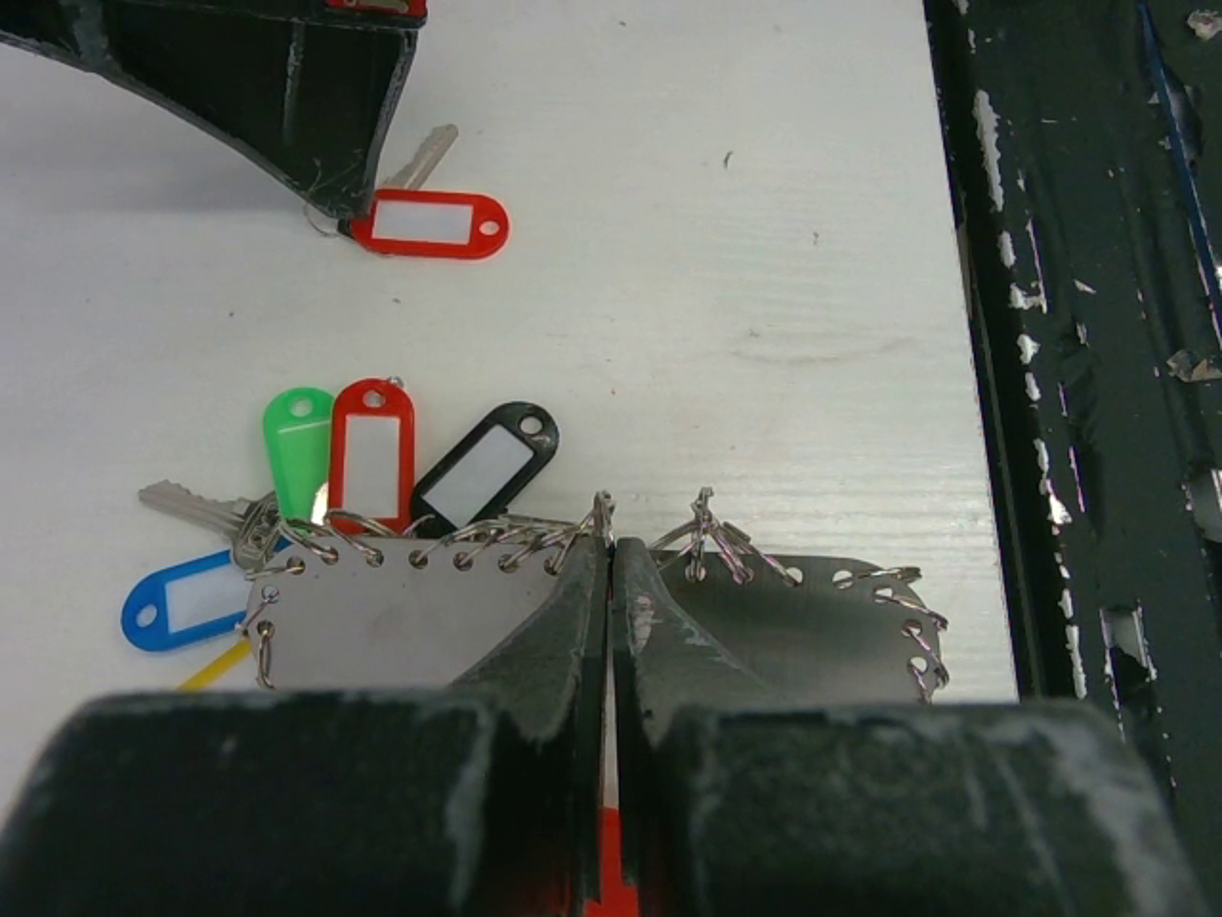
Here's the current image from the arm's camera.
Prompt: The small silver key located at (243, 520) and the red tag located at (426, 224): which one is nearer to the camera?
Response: The small silver key.

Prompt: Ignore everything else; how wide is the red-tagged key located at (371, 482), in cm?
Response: About 2.2 cm.

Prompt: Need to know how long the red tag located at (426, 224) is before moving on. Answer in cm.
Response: 4.8 cm end to end.

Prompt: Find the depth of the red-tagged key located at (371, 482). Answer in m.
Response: Roughly 0.199 m from the viewpoint.

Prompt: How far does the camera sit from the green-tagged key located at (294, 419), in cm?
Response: 20.8 cm, roughly.

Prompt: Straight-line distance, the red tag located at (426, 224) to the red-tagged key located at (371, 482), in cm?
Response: Looks like 8.6 cm.

